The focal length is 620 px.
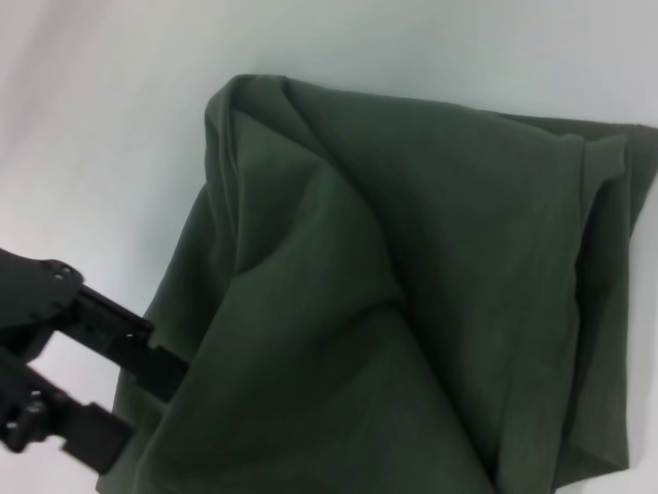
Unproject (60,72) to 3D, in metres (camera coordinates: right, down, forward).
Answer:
(-0.213, -0.137, 0.487)

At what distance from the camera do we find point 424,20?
1.084 feet

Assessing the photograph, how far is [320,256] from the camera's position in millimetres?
272

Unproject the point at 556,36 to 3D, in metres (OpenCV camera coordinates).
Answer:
(0.103, -0.099, 0.293)

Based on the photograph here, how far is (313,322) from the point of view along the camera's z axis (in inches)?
10.22

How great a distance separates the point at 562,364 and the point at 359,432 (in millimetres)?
88

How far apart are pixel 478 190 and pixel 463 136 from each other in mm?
29

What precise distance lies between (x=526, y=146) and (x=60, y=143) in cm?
33.9

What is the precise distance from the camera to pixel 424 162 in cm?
30.7

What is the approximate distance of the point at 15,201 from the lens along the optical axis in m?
0.475

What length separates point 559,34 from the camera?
292 millimetres

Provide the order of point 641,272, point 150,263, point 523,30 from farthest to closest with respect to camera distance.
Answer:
point 150,263 → point 523,30 → point 641,272

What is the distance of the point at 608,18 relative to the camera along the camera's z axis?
11.14 inches

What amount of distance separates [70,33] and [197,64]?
160 mm

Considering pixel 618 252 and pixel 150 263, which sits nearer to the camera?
pixel 618 252

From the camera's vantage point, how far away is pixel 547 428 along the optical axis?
0.827ft

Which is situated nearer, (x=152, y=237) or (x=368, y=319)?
(x=368, y=319)

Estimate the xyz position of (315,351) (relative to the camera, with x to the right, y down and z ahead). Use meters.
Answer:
(-0.009, 0.043, 0.261)

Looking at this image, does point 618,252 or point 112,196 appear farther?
point 112,196

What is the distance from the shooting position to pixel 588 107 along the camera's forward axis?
0.278 metres

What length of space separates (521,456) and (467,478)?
0.078 ft

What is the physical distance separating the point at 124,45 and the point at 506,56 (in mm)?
278

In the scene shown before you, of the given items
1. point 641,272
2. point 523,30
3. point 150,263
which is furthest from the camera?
point 150,263
